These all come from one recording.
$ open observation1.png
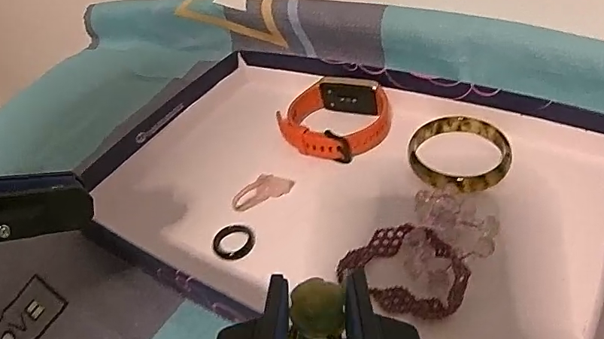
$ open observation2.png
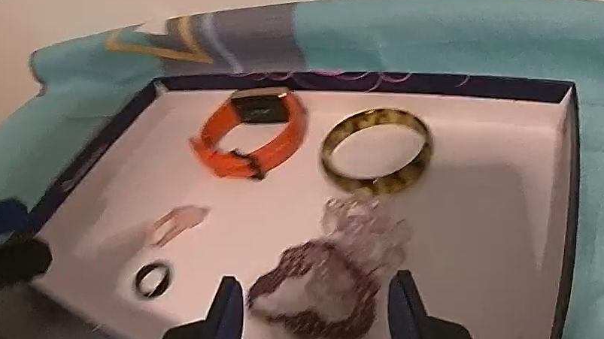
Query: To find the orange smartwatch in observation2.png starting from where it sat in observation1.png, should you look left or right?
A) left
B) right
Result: A
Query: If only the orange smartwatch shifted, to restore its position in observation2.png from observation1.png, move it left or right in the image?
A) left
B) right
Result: A
